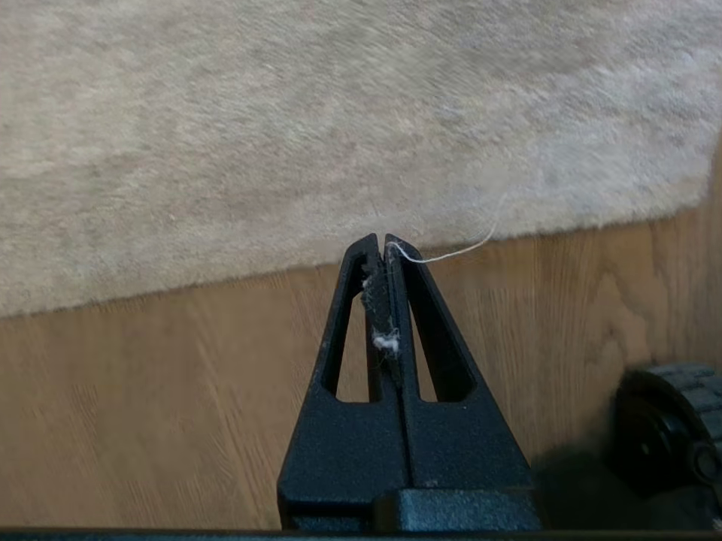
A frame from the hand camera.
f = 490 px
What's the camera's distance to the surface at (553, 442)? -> About 550 millimetres from the camera.
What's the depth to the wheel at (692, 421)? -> Somewhere near 427 millimetres.
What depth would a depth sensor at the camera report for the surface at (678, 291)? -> 500 millimetres, roughly.
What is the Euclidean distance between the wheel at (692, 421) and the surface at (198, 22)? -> roughly 519 millimetres
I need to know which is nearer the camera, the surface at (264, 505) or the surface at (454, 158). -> The surface at (454, 158).
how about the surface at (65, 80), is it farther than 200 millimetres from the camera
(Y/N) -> Y.
